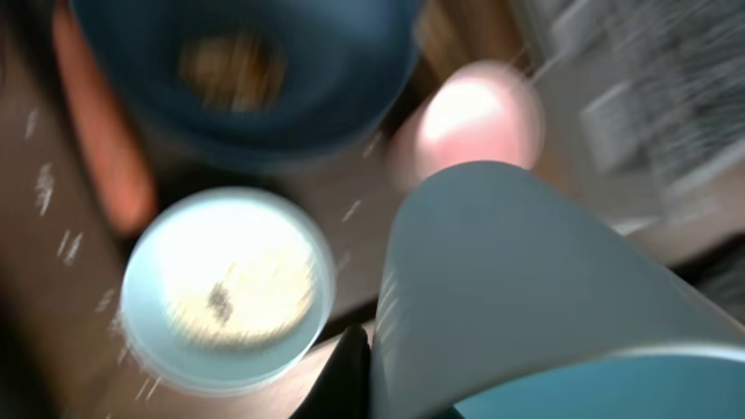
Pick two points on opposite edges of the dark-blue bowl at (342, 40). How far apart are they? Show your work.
Actual size ≈ 17.0 cm
Edges: (113, 84), (404, 84)
Apparent size = 404 - 113 = 291 px
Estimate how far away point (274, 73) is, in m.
0.260
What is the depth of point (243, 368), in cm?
24.8
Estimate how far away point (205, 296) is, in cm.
25.7
